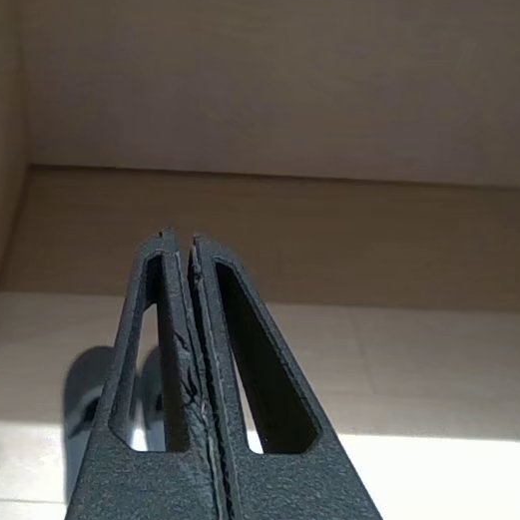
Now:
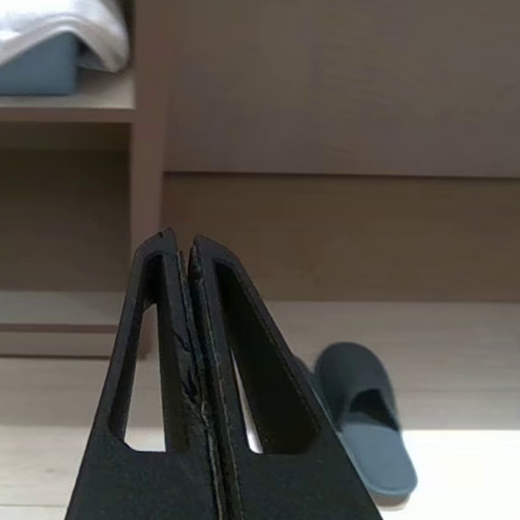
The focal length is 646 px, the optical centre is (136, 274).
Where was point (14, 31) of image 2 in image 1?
out of view
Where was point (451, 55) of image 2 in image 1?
[322, 54]
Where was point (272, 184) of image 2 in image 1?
[152, 180]
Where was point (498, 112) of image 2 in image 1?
[376, 113]
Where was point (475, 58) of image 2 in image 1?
[346, 58]
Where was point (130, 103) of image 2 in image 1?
out of view
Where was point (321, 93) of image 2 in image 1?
[195, 90]
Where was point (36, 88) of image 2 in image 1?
out of view
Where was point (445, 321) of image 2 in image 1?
[289, 322]
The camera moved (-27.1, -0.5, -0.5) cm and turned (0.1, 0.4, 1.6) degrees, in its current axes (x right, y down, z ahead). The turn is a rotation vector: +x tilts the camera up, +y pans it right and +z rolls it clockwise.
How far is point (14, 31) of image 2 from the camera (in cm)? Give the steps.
In image 1: out of view, so can't triangulate
Depth ≈ 69.2 cm
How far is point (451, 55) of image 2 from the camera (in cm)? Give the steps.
In image 1: (322, 54)
Lens distortion: small
Corrected for the turn = (322, 54) rotated by (-0.1, -0.4, -1.6) degrees = (311, 51)
Parallax in x = 311 − 451 = -140 px
Pixels from centre = 311 − 136 = 175 px
Depth = (focal length × move right − pixels from centre × move ahead) ÷ parallax = (646 × (-27.1) − 175 × (-0.5)) ÷ (-140) = (-17506.6 − (-87.5)) ÷ (-140) = -17419.1 ÷ (-140) = 124.4 cm
